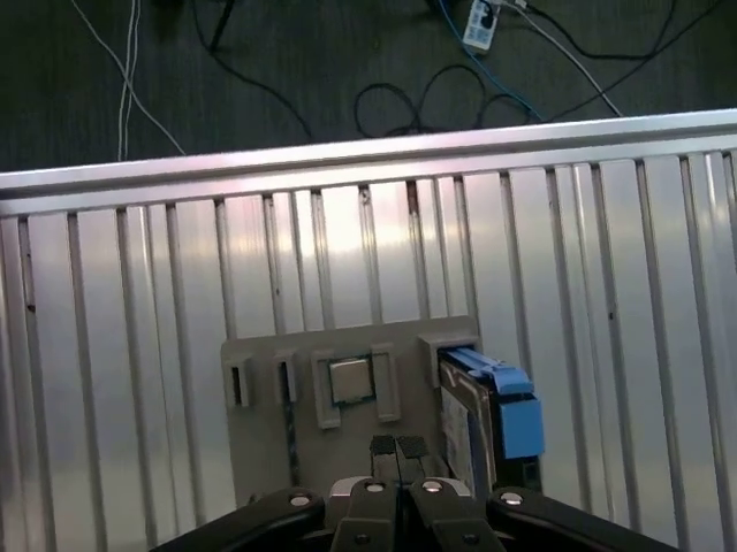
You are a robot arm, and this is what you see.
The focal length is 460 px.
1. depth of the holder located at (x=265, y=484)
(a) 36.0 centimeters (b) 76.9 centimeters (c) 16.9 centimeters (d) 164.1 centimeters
a
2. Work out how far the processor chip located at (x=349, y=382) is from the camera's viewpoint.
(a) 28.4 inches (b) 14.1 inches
b
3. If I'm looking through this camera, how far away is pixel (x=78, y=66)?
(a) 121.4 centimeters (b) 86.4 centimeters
a
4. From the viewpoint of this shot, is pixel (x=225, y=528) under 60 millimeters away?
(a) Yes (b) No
b
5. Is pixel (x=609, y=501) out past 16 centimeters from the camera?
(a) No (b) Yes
b
